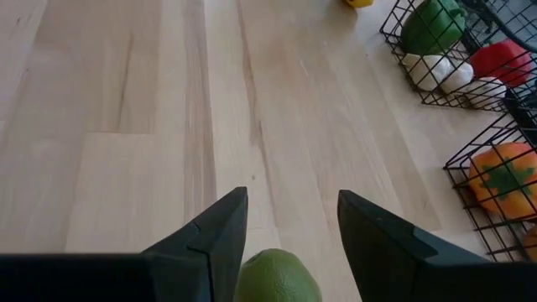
<question>If the green fruit at column 277, row 280 is ranked as more distant from the camera than the whitish garlic bulb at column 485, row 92, is that ranking wrong or correct?</question>
<answer>wrong</answer>
<question>Which side of the gripper, left or right, faces away from the whitish garlic bulb in the camera image?</question>
<answer>left</answer>
<question>Which side of the whitish garlic bulb do I put my fingers on to slide it closer to the gripper, right or left, in the camera view?</question>
<answer>right</answer>
<question>If you rotated this photo by 180 degrees, would the whitish garlic bulb be the lower of the two, compared with the green fruit at column 277, row 280?</question>
<answer>yes</answer>
<question>In a depth map where nearer surfaces are rendered brighter, which of the green fruit at column 277, row 280 or the whitish garlic bulb would appear brighter?</question>
<answer>the green fruit</answer>
